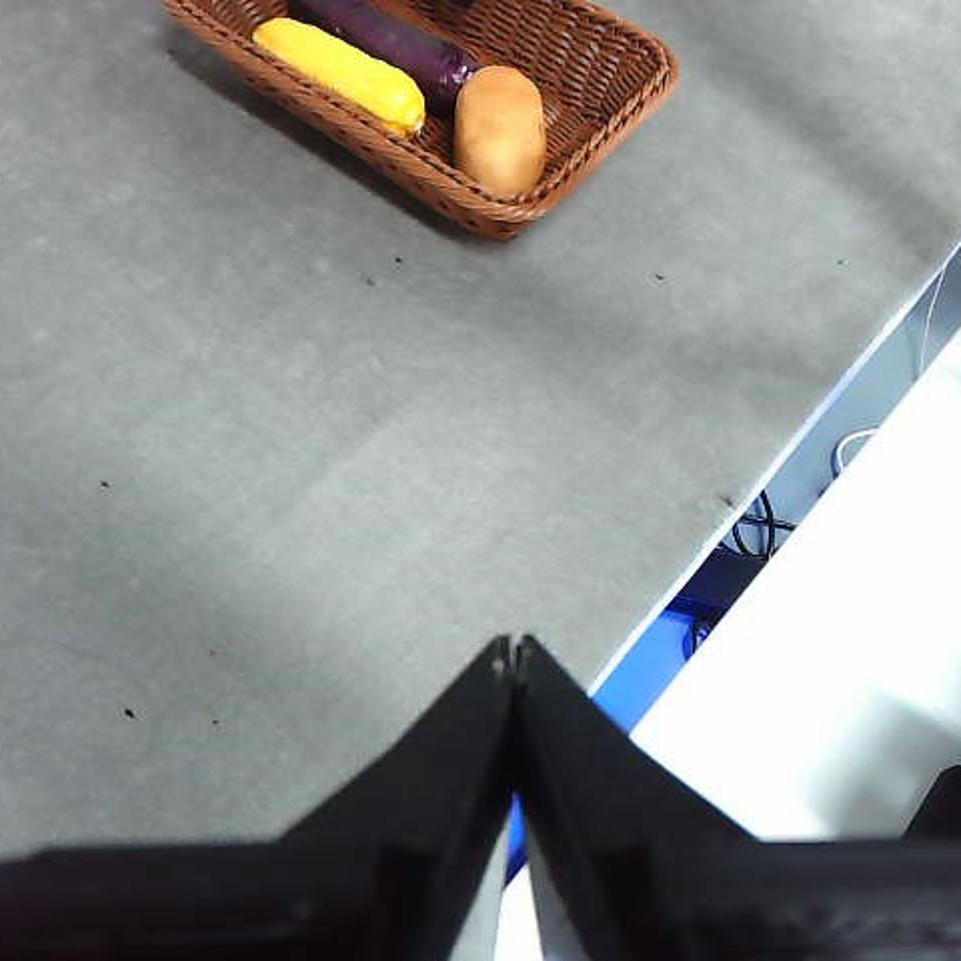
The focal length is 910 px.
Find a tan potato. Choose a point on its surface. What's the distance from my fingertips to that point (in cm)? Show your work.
Where the fingertips would meet: pixel (512, 665), depth: about 13.3 cm
Tan potato: pixel (501, 139), depth: about 55.6 cm
Ahead = object depth - fingertip depth = 55.6 - 13.3 = 42.3 cm
Right of the fingertips: about -0.7 cm
Down from the fingertips: about -23.6 cm
Total distance = sqrt(ahead^2 + right^2 + down^2) = sqrt(42.3^2 + (-0.7)^2 + (-23.6)^2) = 48.4 cm
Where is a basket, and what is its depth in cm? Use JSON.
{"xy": [603, 71], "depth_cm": 62.3}
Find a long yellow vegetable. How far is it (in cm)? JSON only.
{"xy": [319, 55], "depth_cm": 58.5}
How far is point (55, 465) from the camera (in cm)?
46.5
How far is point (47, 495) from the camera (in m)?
0.46
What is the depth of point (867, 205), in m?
0.62
